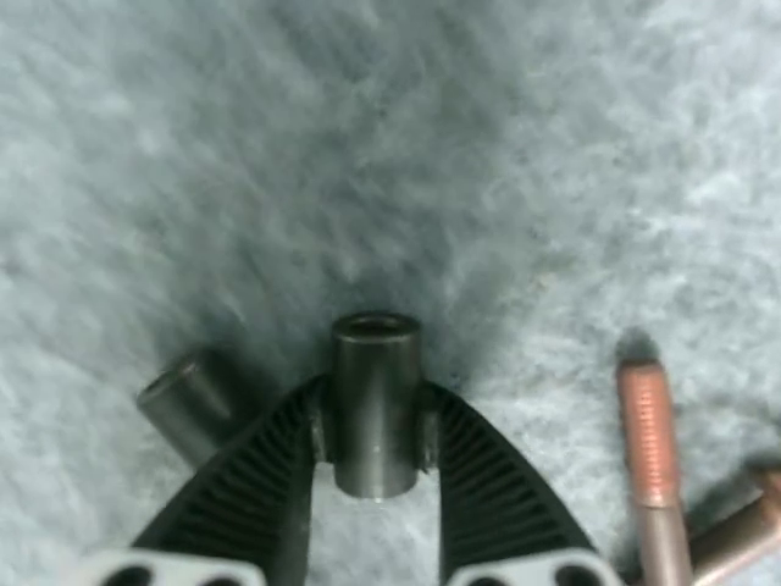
<question>How long is the dark upright sleeve in reality, in m? Answer in a sentence.</question>
<answer>The true length of the dark upright sleeve, not its pixel size, is 0.036 m.</answer>
<question>Do you know how wide the dark upright sleeve is, in m? Answer in a sentence.</question>
<answer>To fit around the dark upright sleeve, the fingers should spread 0.019 m.</answer>
<question>What's the camera's distance to the dark upright sleeve, in m? Answer in a sentence.</question>
<answer>The camera is separated from the dark upright sleeve by 0.100 m.</answer>
